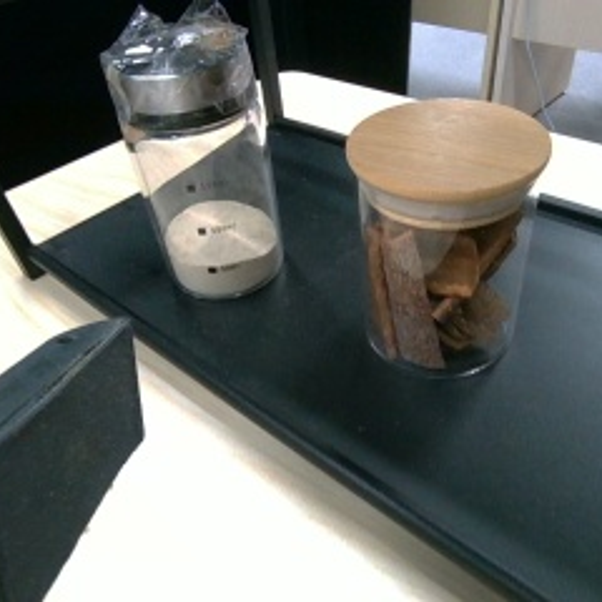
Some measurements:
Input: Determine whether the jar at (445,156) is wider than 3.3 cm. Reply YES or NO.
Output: YES
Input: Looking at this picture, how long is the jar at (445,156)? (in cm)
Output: 10 cm
